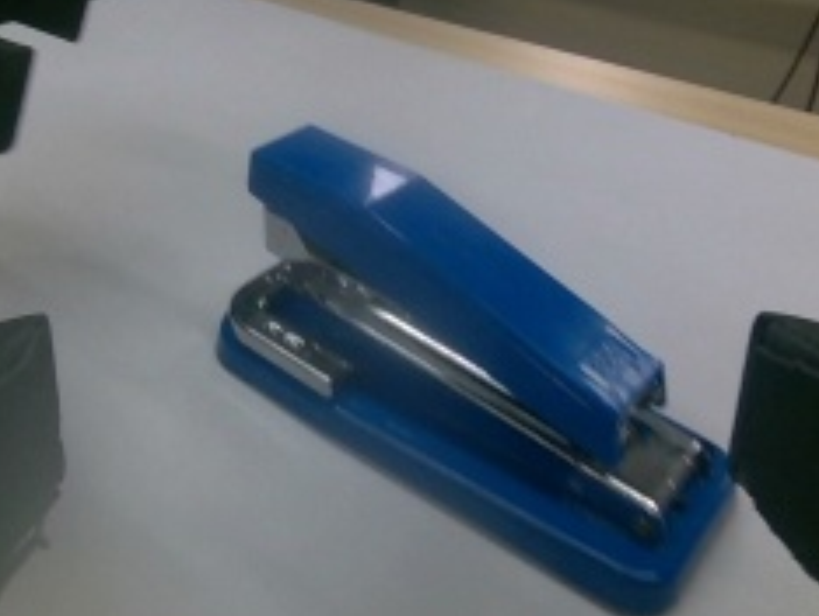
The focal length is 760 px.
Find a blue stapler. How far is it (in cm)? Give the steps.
Position in the image: (407, 334)
Opposite edges: (267, 239), (715, 519)
Apparent span = sqrt((715 - 267)^2 + (519 - 239)^2) = 528 px
Real span: about 12.7 cm
Distance from the camera = focal length * real span / apparent span = 760 * 12.7 / 528 = 18.3 cm
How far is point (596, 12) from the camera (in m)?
1.370
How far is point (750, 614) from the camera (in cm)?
15.1
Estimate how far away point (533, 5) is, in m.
1.435
